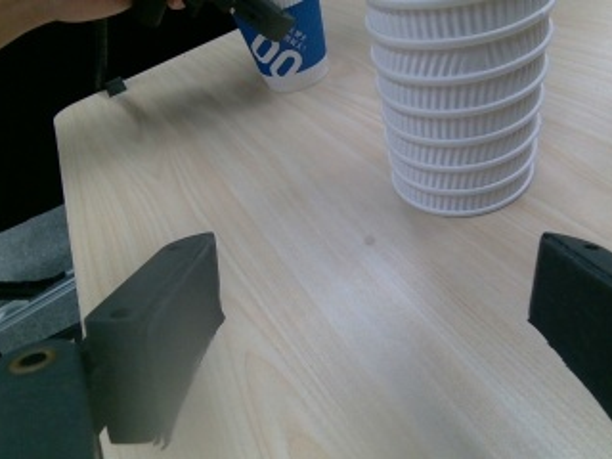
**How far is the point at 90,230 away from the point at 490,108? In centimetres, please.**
26.0

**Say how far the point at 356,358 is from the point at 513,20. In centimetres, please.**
14.3

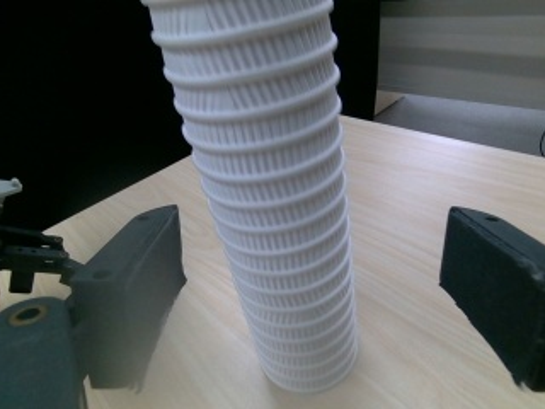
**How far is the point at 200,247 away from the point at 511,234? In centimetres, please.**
36.7

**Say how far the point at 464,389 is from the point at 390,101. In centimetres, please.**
218.1

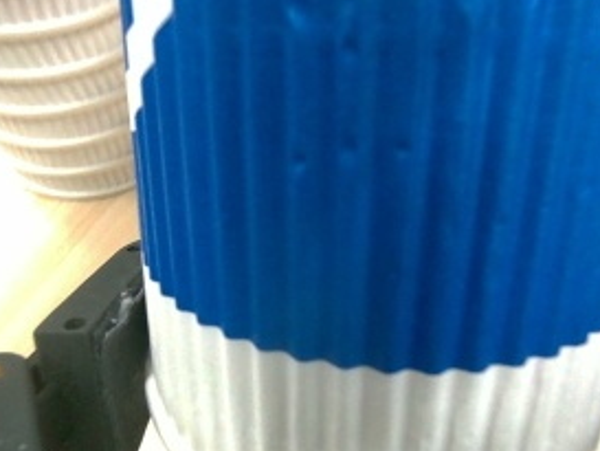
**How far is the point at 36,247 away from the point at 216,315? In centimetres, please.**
16.3

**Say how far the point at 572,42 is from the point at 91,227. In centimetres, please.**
18.9

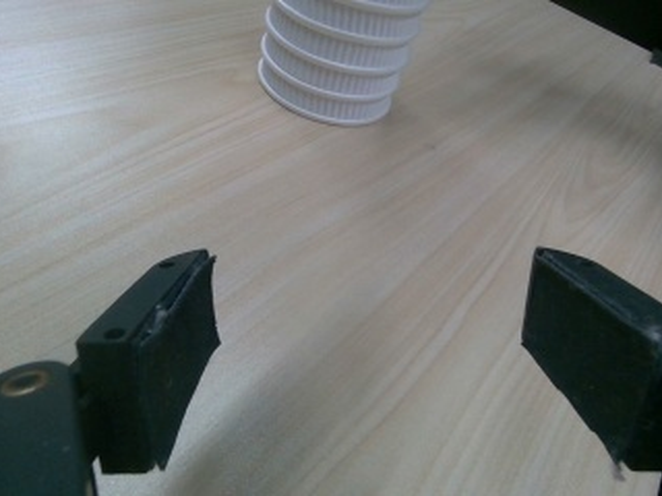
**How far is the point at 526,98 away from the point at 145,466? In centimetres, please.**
33.7

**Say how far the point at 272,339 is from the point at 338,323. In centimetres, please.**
2.5

